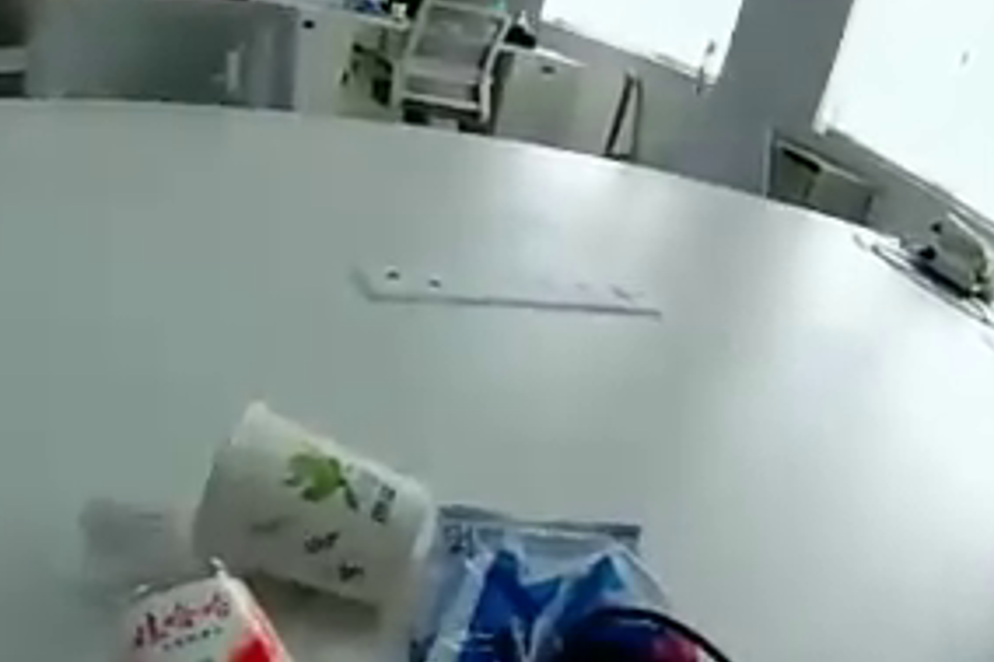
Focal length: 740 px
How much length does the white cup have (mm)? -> 84
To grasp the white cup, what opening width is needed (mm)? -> 55
